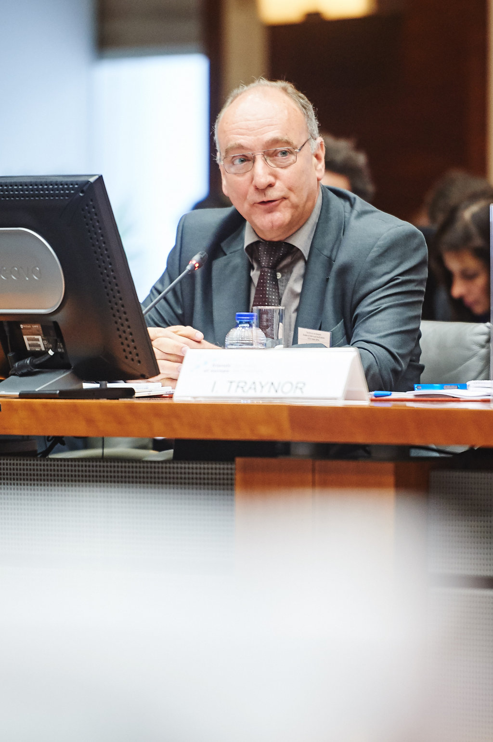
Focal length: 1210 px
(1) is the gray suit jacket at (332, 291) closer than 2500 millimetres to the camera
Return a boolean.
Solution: true
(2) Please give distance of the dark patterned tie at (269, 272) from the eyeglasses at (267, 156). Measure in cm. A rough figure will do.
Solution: About 20 centimetres, straight-line.
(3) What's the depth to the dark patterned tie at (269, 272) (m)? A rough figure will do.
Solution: Maybe 2.06 metres.
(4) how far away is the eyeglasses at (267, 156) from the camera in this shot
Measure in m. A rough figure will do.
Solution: Depth: 2.02 metres.
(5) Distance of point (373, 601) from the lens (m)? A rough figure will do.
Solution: Around 1.31 metres.
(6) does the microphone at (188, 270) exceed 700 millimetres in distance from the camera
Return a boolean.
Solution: true
